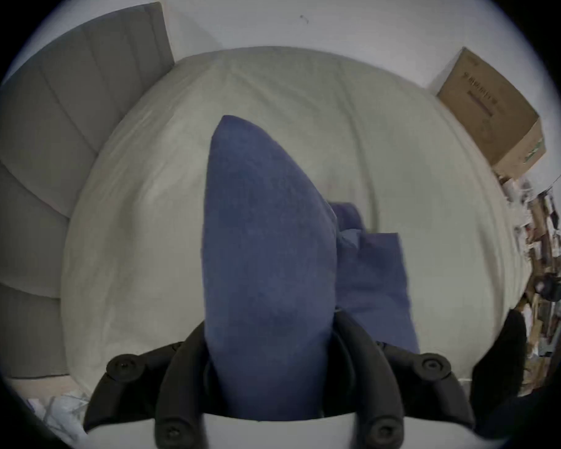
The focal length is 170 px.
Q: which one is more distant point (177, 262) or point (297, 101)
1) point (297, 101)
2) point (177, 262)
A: 1) point (297, 101)
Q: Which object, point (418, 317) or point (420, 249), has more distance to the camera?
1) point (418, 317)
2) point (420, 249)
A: 2) point (420, 249)
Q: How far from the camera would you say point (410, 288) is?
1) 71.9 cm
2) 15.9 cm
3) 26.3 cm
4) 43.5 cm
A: 2) 15.9 cm
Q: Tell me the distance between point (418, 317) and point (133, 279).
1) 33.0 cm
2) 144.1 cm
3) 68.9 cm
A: 1) 33.0 cm
